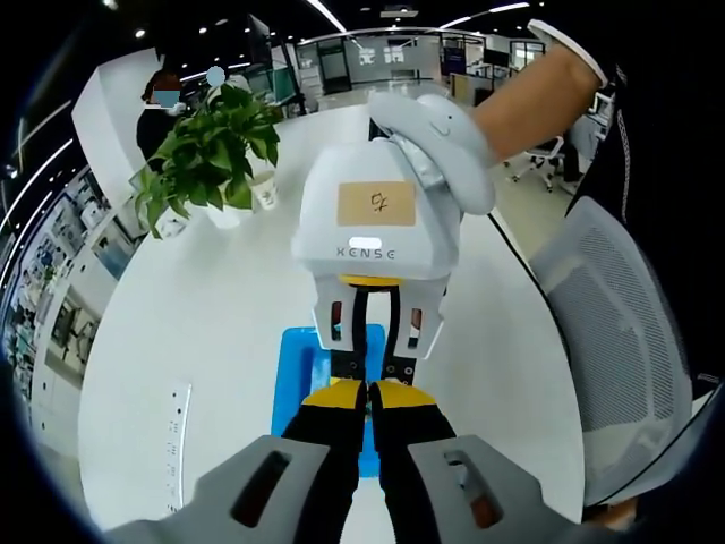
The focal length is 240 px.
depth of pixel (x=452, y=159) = 2.8 inches
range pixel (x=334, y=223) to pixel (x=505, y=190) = 85.3 inches
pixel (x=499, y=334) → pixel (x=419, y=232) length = 11.0 inches
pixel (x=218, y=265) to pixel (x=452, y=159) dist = 20.3 inches
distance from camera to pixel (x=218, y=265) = 17.6 inches
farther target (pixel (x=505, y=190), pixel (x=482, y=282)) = pixel (x=505, y=190)
